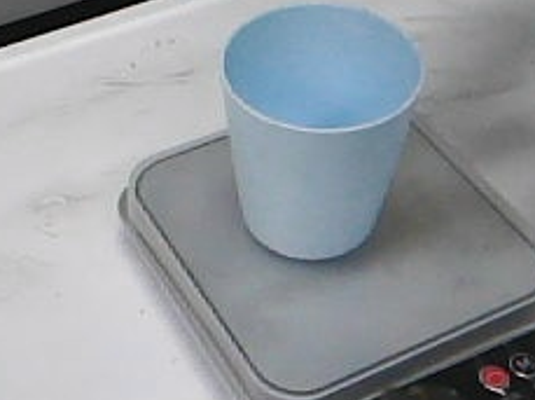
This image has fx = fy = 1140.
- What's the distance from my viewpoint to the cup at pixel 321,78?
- 46.1 cm.
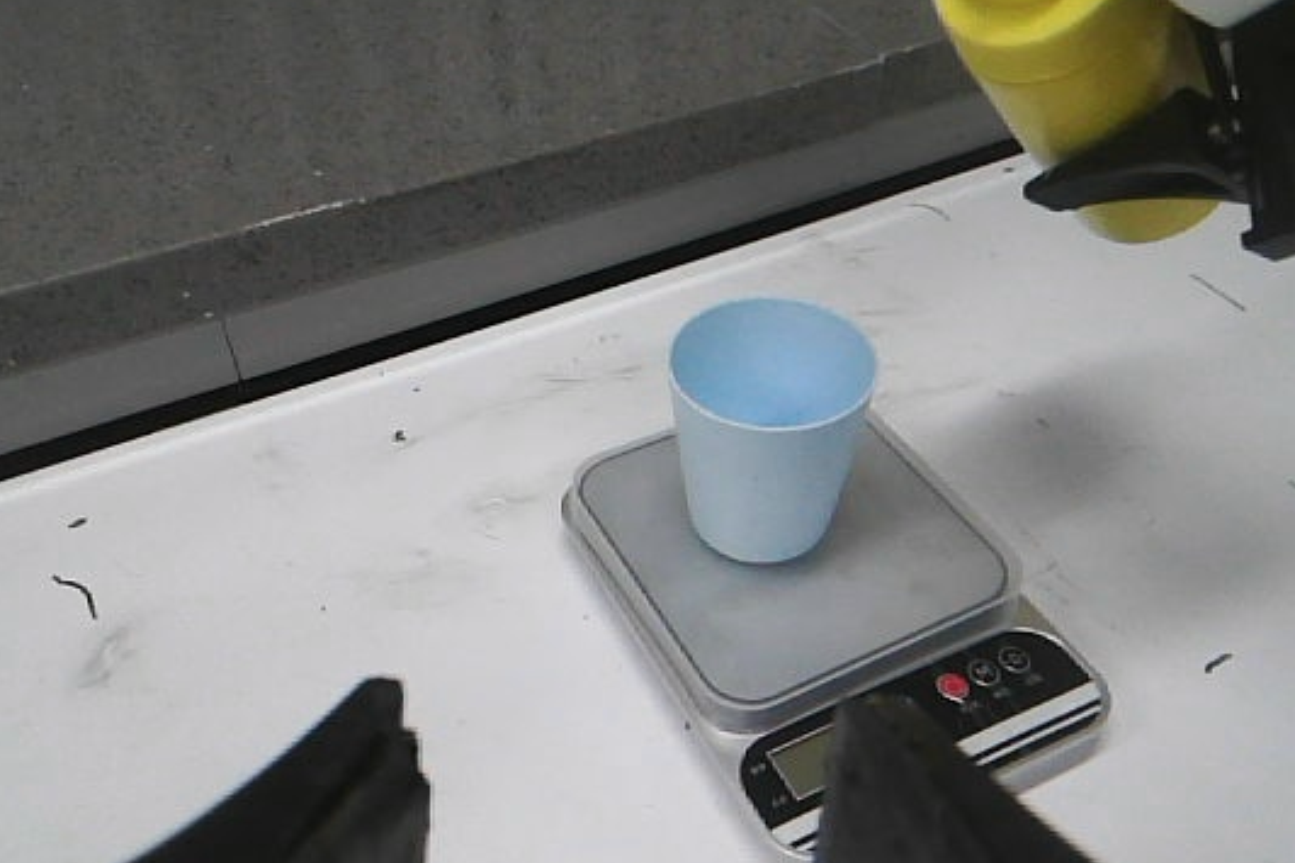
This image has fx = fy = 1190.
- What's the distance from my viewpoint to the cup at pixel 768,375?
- 46.1 cm.
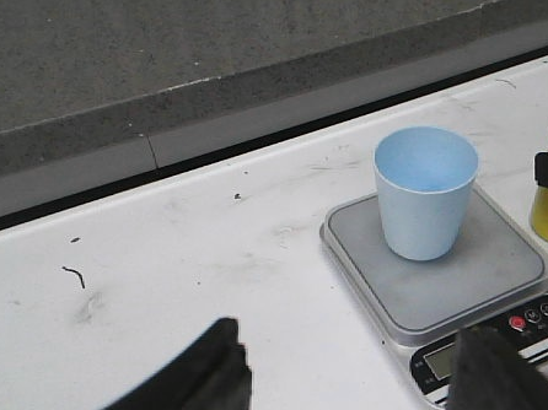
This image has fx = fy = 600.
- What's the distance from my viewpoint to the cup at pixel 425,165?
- 46.1 cm.
